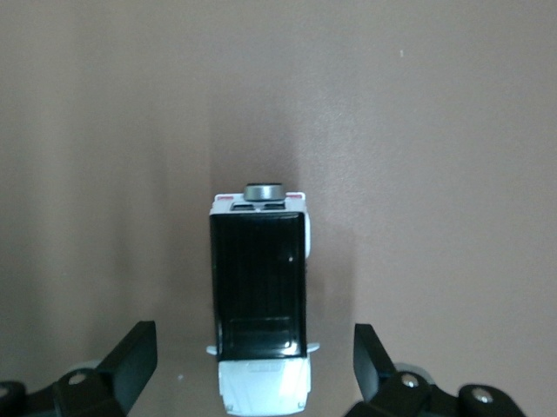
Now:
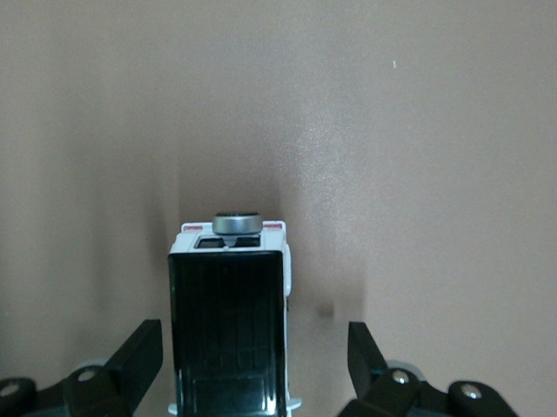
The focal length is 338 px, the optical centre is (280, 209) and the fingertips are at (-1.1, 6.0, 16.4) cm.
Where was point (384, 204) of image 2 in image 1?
[391, 180]
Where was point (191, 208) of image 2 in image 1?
[222, 182]
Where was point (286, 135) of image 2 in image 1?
[305, 118]
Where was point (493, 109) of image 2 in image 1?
[492, 92]
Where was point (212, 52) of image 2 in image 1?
[240, 45]
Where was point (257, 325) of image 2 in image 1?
[283, 275]
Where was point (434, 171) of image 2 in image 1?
[437, 150]
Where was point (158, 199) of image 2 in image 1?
[193, 175]
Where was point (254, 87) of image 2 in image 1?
[276, 75]
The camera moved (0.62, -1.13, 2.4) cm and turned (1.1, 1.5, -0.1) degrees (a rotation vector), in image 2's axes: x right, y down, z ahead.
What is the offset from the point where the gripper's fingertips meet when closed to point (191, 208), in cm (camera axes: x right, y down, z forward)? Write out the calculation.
Match in image 1: (222, 182)
Lens distortion: small
Without the rotation = (222, 182) rotated by (-1.1, -1.5, 0.1) degrees = (213, 188)
Disparity in x = 213 - 191 = 22 px
Pixels from centre = 213 - 280 = -67 px
Depth = (focal length · move right - pixels from centre · move ahead) / disparity = (338 · 0.62 - (-67) · 2.4) / 22 = (209.56 - (-160.8)) / 22 = 370.36 / 22 = 16.8 cm
Right of the camera = (x - centre x) · depth / focal length = (191 - 280) · 16.8 / 338 = -4.4 cm
Down from the camera = (y - centre y) · depth / focal length = (208 - 209) · 16.8 / 338 = 0.0 cm
From the fingertips = (right, down, depth) - fingertips = (-4.4, 0.0, 16.8) - (-1.1, 6.0, 16.4) = (-3.3, -6.0, 0.4) cm
Would the fingertips close on that exact spot? no
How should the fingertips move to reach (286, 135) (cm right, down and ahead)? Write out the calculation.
Match in image 1: (305, 118)
Lens distortion: small
Without the rotation = (305, 118) rotated by (-1.1, -1.5, 0.1) degrees = (296, 125)
Disparity in x = 296 - 286 = 10 px
Pixels from centre = 296 - 280 = 16 px
Depth = (focal length · move right - pixels from centre · move ahead) / disparity = (338 · 0.62 - 16 · 2.4) / 10 = (209.56 - 38.4) / 10 = 171.16 / 10 = 17.1 cm
Right of the camera = (x - centre x) · depth / focal length = (286 - 280) · 17.1 / 338 = 0.3 cm
Down from the camera = (y - centre y) · depth / focal length = (135 - 209) · 17.1 / 338 = -3.7 cm
From the fingertips = (right, down, depth) - fingertips = (0.3, -3.7, 17.1) - (-1.1, 6.0, 16.4) = (1.4, -9.7, 0.7) cm
Would the fingertips close on that exact spot? no
